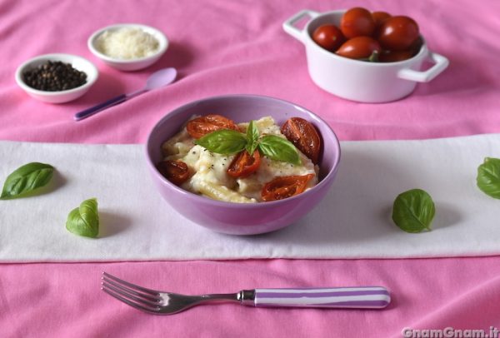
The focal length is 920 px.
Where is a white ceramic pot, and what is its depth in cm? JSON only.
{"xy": [360, 71], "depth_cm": 88.4}
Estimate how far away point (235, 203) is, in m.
0.67
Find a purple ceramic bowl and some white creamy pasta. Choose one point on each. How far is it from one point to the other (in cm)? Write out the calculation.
Purple ceramic bowl: at (242, 211), depth ≈ 66.9 cm
White creamy pasta: at (218, 165), depth ≈ 70.5 cm
Gap across the image ≈ 3.9 cm
Depth gap = 70.5 - 66.9 = 3.6 cm
Straight-line distance = √(gap across the image² + depth gap²) = √(3.9² + 3.6²) = 5.3 cm
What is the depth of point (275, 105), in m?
0.79
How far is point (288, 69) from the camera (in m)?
0.97
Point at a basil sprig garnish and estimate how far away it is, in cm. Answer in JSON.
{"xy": [250, 144], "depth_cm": 71.4}
